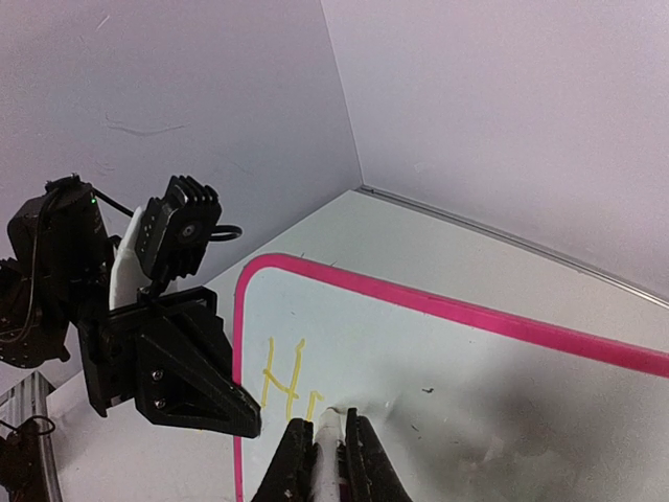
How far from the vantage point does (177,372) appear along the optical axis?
0.552ft

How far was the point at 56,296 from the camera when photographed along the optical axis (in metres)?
0.204

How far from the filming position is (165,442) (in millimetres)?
355

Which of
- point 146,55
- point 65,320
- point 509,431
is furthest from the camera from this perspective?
point 146,55

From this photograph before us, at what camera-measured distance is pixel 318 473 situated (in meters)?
0.070

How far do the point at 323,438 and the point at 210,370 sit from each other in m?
0.105

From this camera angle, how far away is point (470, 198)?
56.6 centimetres

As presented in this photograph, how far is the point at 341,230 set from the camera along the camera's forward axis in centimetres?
62.3

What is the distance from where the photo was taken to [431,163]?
1.956 feet

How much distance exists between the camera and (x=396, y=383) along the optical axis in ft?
0.381

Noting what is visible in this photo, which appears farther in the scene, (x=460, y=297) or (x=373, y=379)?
(x=460, y=297)

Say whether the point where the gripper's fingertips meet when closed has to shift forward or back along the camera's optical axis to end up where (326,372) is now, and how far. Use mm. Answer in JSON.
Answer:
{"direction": "forward", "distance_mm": 40}

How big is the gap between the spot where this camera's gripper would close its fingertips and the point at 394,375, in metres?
0.032

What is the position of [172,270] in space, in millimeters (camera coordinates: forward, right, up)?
(180, -82, -10)

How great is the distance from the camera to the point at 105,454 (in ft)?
1.144

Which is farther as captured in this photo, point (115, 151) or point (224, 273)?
point (224, 273)

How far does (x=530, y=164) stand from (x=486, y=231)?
0.442ft

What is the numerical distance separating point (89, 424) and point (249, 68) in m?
0.600

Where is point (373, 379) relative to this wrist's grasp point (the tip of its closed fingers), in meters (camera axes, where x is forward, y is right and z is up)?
(0.028, 0.014, 0.006)

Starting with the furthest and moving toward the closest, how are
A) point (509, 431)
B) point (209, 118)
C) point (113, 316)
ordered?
point (209, 118), point (113, 316), point (509, 431)

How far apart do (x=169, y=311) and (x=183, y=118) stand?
0.406 m

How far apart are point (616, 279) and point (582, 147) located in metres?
0.187

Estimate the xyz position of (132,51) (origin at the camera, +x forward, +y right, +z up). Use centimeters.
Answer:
(41.1, -27.9, 28.7)

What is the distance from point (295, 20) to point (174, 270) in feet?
1.833

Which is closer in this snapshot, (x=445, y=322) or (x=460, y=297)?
(x=445, y=322)

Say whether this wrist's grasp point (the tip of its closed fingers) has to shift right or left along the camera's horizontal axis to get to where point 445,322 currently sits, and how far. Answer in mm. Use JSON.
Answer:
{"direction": "right", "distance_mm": 34}

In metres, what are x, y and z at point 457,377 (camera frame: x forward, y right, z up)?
(0.103, 0.041, -0.039)
